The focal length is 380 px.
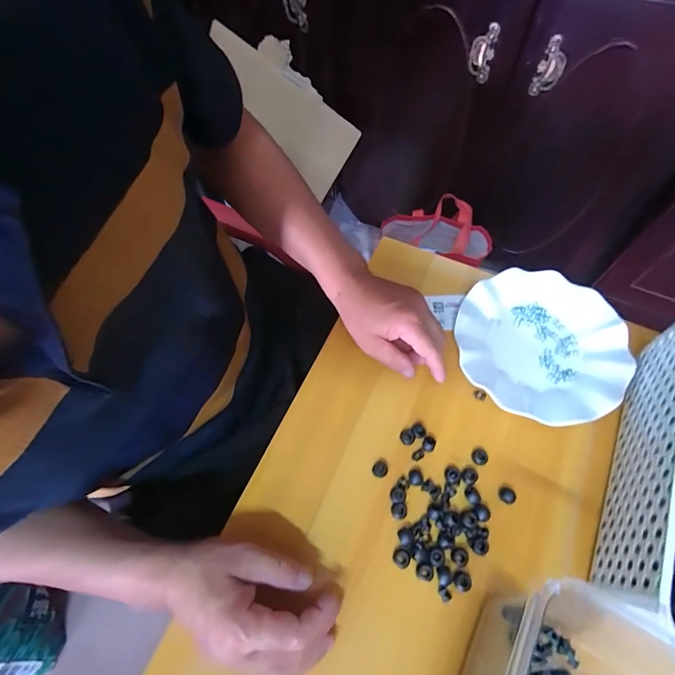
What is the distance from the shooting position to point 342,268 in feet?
1.300

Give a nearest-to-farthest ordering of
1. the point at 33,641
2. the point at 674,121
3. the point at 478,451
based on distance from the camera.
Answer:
the point at 478,451
the point at 674,121
the point at 33,641

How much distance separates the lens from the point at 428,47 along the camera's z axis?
67.7 cm

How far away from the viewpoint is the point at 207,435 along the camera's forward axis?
0.425 meters

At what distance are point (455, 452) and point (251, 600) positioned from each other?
0.754 ft

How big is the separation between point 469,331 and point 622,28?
527 millimetres

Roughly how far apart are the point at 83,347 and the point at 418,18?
0.753m

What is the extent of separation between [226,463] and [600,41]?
0.801 metres

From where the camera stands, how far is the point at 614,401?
382mm

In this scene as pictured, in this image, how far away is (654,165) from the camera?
0.671m

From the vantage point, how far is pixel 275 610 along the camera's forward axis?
28.2 cm

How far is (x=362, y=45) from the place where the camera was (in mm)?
708

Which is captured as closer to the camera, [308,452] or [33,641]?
[308,452]

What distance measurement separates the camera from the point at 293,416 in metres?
0.402

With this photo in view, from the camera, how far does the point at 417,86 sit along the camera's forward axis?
737 mm

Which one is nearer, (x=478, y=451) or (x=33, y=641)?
(x=478, y=451)

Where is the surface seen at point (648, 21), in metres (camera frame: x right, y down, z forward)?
(0.437, -0.444, 0.527)

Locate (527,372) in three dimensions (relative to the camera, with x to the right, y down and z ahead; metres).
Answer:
(0.213, 0.039, 0.422)

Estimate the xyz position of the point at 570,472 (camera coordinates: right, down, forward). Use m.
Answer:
(0.228, 0.132, 0.368)

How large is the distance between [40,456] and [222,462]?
195mm

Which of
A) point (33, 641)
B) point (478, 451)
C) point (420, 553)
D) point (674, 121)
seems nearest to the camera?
point (420, 553)

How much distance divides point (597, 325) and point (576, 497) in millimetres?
194

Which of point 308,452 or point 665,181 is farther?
point 665,181
